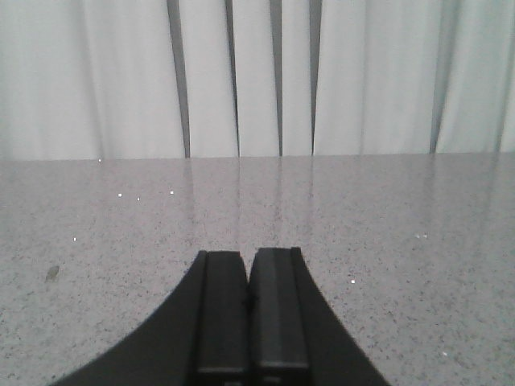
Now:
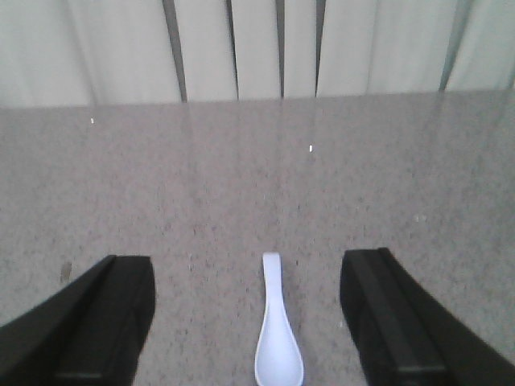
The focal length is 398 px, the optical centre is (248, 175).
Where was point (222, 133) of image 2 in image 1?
[222, 177]
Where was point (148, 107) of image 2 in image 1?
[152, 161]
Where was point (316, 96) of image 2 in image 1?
[313, 154]
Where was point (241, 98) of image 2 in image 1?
[242, 156]
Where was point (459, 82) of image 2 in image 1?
[448, 144]
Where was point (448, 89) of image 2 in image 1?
[438, 151]
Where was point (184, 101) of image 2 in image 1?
[187, 157]
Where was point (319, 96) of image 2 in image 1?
[316, 154]
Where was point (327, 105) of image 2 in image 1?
[324, 160]
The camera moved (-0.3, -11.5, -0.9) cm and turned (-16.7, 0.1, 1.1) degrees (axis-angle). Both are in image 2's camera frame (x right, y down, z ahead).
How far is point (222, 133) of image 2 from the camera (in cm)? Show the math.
In image 1: (222, 177)
Lens distortion: small
Without the rotation = (222, 177) rotated by (16.7, -0.1, -1.1) degrees = (219, 58)
Parallax in y = 58 − 133 = -75 px
Pixels from centre = 58 − 175 = -117 px
Depth = (focal length × move down − pixels from centre × move ahead) / parallax = (398 × (-11.5) − (-117) × (-0.9)) / (-75) = (-4577 − 105.3) / (-75) = -4682.3 / (-75) = 62.4 cm
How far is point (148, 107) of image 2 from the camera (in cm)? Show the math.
In image 1: (152, 161)
Lens distortion: small
Without the rotation = (152, 161) rotated by (16.7, -0.1, -1.1) degrees = (145, 42)
Parallax in y = 42 − 107 = -65 px
Pixels from centre = 42 − 175 = -133 px
Depth = (focal length × move down − pixels from centre × move ahead) / parallax = (398 × (-11.5) − (-133) × (-0.9)) / (-65) = (-4577 − 119.7) / (-65) = -4696.7 / (-65) = 72.3 cm
